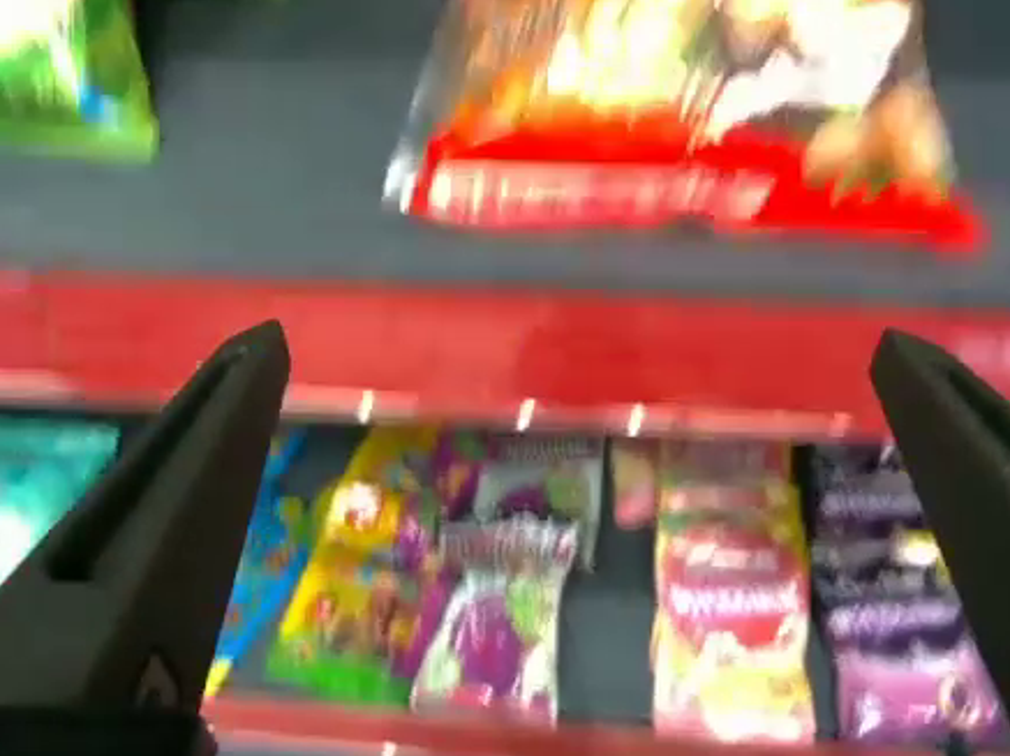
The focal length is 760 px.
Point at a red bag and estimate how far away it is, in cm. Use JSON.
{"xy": [680, 95], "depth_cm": 21.5}
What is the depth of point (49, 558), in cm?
8.1
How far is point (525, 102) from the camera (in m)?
0.226
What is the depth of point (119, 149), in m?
0.273
